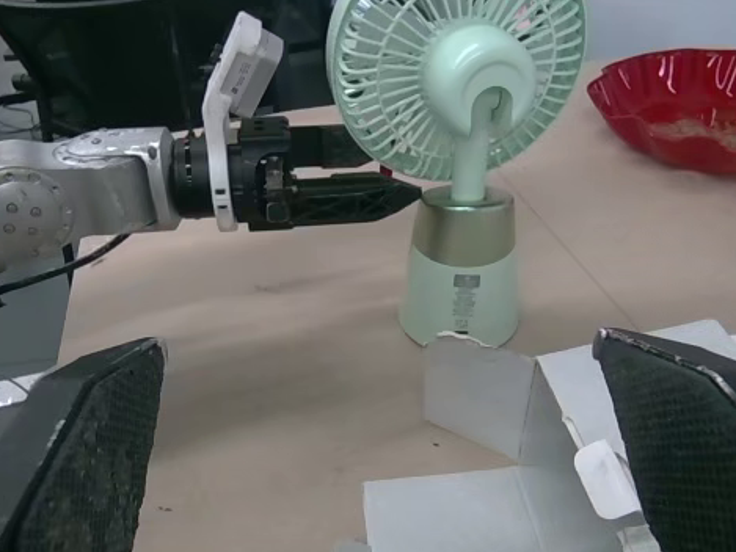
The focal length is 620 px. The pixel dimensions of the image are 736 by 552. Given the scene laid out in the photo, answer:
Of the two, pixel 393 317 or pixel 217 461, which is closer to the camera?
pixel 217 461

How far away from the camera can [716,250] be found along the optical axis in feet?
1.565

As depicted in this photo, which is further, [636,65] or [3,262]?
[636,65]

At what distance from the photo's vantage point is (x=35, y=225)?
1.009ft

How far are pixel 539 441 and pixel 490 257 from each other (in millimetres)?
109

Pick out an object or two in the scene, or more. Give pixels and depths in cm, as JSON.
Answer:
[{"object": "fan", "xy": [454, 60], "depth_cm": 30.4}]

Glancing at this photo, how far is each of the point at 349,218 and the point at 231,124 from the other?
8.2 cm

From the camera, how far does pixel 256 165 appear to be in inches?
12.95

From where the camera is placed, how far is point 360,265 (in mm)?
478

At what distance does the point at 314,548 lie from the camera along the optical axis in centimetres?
29.9

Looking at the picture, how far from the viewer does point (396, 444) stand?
0.346m

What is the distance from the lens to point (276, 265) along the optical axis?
48.3 centimetres

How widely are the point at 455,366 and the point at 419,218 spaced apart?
102mm

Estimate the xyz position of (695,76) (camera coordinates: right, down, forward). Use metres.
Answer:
(0.340, -0.208, 0.665)

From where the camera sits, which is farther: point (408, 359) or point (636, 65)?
point (636, 65)

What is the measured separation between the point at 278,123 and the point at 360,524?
0.721 ft

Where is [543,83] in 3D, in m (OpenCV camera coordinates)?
(0.095, -0.104, 0.345)

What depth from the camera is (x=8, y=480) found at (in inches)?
2.26
